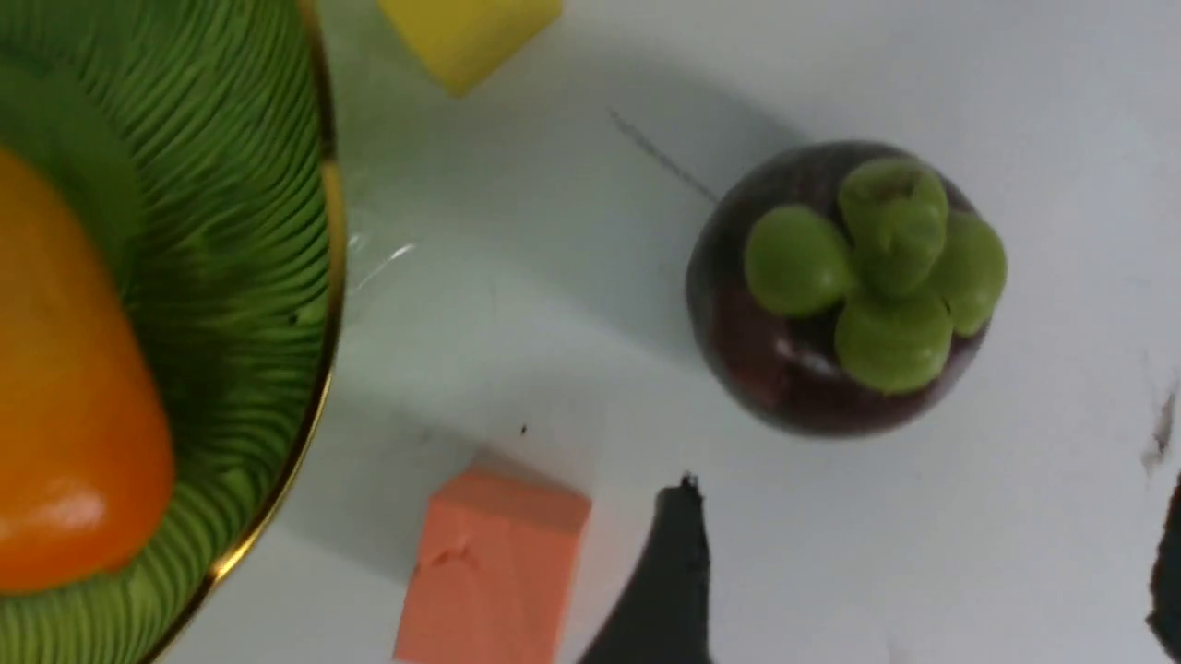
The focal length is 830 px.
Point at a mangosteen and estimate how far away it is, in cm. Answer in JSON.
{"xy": [829, 296], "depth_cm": 15.9}
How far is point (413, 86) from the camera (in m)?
0.229
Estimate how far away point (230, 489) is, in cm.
21.0
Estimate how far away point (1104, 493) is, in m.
0.212
